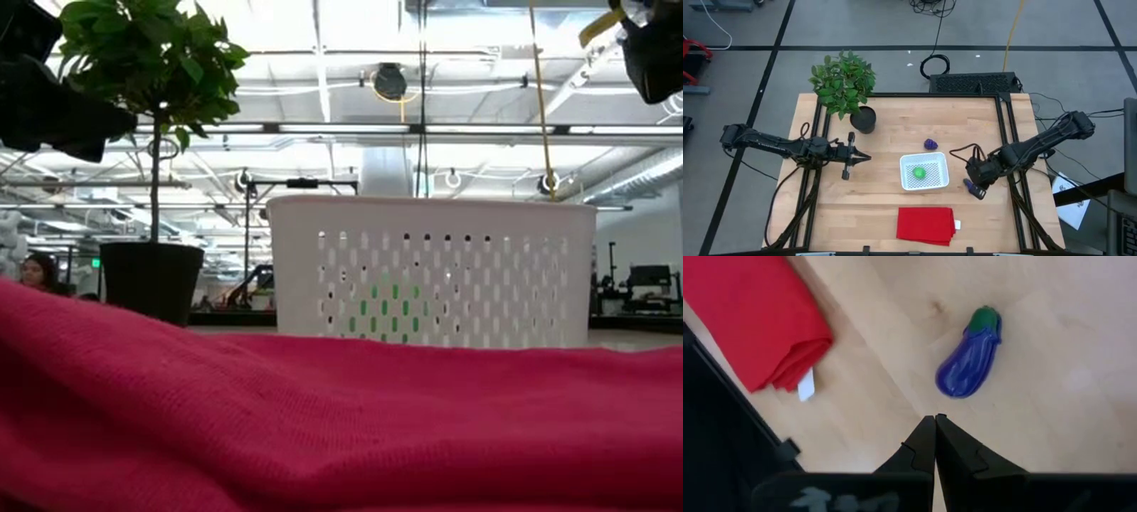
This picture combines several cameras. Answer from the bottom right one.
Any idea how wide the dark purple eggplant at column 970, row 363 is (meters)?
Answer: Roughly 0.028 m
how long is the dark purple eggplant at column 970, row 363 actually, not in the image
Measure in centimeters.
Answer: Roughly 7.1 cm
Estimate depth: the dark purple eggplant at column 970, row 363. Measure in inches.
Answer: Roughly 6.5 in
